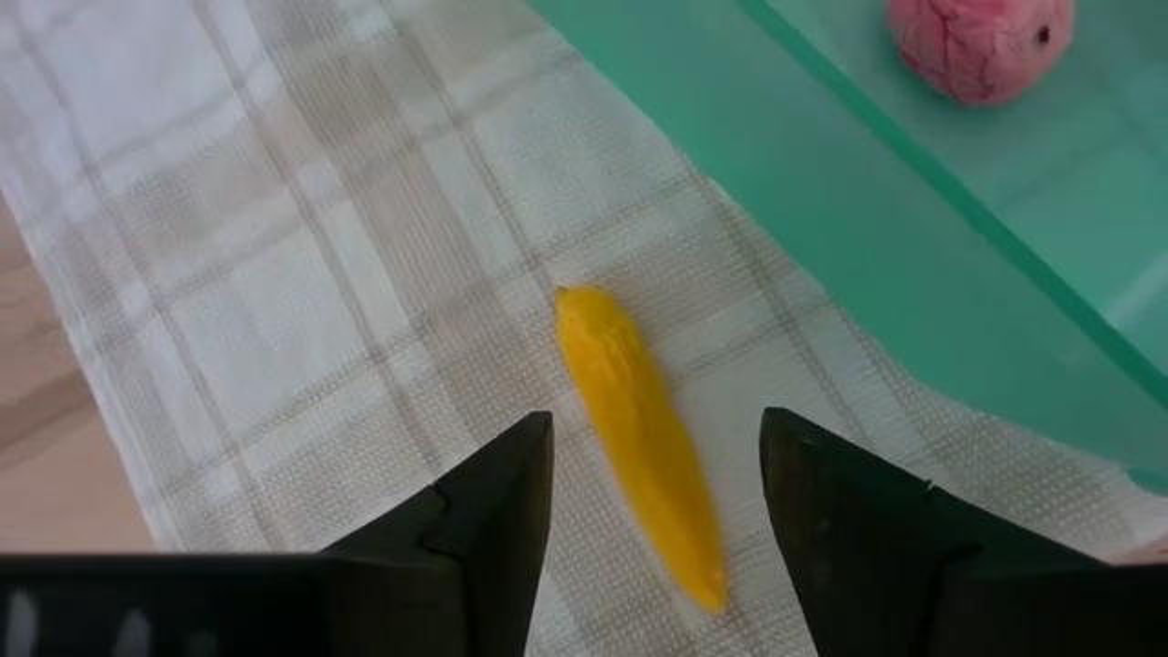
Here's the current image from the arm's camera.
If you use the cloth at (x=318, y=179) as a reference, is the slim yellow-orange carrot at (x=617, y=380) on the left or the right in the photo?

right

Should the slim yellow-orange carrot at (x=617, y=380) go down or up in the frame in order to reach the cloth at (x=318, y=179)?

up

